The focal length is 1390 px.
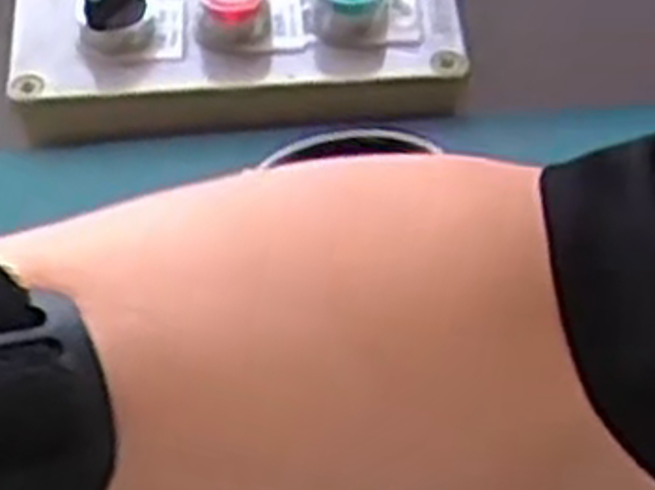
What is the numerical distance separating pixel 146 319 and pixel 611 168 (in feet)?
0.376

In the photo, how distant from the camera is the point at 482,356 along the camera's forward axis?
26.8 centimetres

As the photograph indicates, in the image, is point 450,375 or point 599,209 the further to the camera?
point 599,209

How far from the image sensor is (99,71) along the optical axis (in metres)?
0.530

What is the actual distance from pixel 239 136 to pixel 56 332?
1.019 ft

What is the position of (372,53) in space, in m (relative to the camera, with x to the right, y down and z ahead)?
(0.017, -0.074, 0.538)

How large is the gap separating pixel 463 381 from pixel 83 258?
7.7cm

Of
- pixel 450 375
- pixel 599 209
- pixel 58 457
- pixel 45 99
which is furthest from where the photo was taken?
pixel 45 99

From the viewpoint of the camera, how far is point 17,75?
526 millimetres

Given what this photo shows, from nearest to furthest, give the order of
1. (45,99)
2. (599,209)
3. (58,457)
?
(58,457) < (599,209) < (45,99)

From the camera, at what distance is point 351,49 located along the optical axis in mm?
536

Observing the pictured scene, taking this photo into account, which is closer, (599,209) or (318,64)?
(599,209)

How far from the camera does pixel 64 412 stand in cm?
21.4

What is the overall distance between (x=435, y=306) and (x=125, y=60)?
0.293 m

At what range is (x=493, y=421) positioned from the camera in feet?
0.904

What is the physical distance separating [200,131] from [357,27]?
0.238 feet

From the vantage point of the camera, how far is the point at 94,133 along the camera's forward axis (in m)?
0.529

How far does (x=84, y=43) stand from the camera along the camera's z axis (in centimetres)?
52.7

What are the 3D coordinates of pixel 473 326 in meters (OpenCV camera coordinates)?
(0.027, 0.016, 0.267)

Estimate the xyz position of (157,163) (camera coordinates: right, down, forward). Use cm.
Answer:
(-6.5, -3.2, 52.8)

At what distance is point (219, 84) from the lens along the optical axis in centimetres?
52.8

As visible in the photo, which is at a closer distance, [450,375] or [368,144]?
[450,375]
